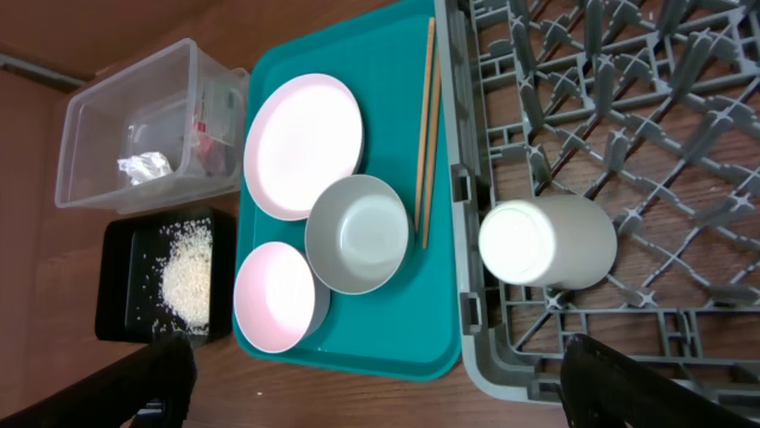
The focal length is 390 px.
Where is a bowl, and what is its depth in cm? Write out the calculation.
Pixel: (360, 237)
Edges: (319, 197), (395, 273)
Span in the image = √((395 − 319)² + (273 − 197)²) = 107 px
Physical span ≈ 11.5 cm
Depth = focal length × physical span / span in the image = 390 × 11.5 / 107 = 41.9 cm
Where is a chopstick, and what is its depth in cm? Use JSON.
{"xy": [420, 171], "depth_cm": 40.6}
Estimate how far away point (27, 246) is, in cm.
84.1
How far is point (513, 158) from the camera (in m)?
0.361
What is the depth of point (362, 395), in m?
0.410
